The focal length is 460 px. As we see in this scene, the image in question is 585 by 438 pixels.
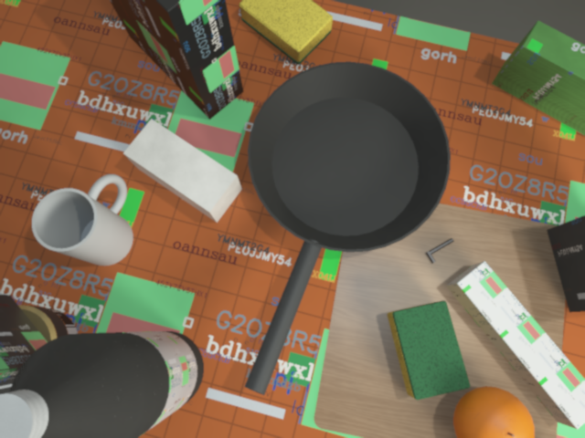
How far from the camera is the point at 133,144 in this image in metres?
0.541

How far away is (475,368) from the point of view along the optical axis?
53.5 centimetres

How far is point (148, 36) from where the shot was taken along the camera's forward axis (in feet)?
1.746

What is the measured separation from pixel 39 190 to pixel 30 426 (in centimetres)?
42.3

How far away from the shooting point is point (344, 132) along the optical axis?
23.53 inches

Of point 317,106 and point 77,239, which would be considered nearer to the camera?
point 77,239

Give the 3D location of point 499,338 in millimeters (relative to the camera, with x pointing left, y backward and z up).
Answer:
(-229, -513, -132)

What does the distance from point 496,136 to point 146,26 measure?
44.8 centimetres

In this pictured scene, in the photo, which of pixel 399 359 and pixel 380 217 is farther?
pixel 380 217

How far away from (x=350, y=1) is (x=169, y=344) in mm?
1305

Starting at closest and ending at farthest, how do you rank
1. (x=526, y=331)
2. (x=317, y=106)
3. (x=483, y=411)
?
(x=483, y=411), (x=526, y=331), (x=317, y=106)

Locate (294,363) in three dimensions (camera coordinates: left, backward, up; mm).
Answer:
(-3, -537, -168)

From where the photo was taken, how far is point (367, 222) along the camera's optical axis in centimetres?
57.1

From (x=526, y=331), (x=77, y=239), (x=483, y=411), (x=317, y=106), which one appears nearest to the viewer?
(x=483, y=411)

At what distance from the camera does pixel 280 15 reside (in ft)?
1.984

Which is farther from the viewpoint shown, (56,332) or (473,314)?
(473,314)

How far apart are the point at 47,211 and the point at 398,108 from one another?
1.404ft

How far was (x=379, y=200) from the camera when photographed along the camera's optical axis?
57.7 cm

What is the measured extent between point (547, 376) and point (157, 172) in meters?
0.485

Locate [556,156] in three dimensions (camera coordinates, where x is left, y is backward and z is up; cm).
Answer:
(-34.0, -59.6, 8.1)

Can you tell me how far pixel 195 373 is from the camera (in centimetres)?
48.5

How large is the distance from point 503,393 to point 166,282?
392mm

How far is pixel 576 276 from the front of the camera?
527mm
